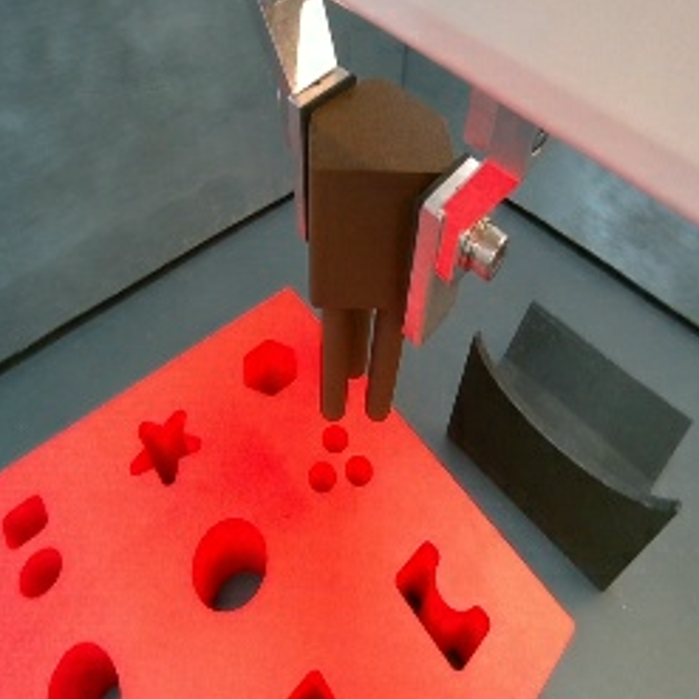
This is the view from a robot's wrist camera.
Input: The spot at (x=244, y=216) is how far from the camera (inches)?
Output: 17.0 in
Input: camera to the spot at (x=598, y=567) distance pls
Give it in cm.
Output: 25.7 cm
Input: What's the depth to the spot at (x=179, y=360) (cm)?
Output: 27.1 cm
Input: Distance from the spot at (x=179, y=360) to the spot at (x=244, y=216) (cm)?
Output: 19.1 cm
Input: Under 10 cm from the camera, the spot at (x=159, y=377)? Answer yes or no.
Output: no
